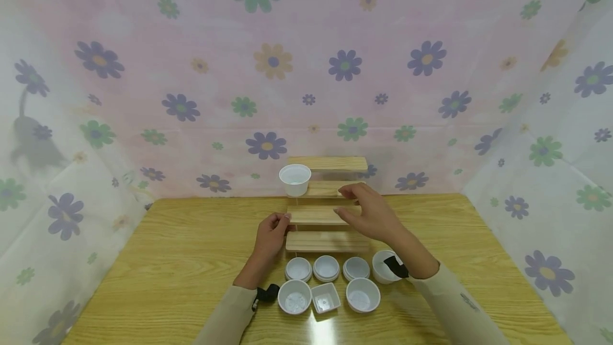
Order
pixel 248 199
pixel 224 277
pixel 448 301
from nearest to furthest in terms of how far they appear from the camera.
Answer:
pixel 448 301 < pixel 224 277 < pixel 248 199

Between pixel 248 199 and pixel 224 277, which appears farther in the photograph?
pixel 248 199

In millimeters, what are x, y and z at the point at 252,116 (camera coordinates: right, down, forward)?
(-132, -137, 503)

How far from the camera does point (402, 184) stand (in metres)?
0.701

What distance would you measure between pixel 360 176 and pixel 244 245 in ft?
1.259

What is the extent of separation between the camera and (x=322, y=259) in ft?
1.767

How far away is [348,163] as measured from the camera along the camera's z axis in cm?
58.5

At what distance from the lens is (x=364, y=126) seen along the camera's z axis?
53.1 cm

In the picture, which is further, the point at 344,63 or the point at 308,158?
the point at 308,158

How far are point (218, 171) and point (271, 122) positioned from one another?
0.787 feet

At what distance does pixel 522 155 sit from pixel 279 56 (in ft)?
2.023

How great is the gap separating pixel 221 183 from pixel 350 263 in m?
0.432

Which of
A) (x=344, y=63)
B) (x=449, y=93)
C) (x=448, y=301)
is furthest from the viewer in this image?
(x=449, y=93)

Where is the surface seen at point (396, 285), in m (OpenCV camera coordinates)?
(0.209, 0.312, 0.567)

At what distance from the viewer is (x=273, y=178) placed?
0.658 meters

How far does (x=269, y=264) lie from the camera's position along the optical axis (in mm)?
498

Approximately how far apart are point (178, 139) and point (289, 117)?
0.899ft

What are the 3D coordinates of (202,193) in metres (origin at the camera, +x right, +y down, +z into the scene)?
(-0.343, 0.073, 0.713)

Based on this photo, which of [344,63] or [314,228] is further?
[314,228]

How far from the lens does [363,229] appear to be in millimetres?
421

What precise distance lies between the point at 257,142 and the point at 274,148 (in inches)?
1.73

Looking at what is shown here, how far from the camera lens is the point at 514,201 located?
1.858 ft

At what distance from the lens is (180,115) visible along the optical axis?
1.623 feet
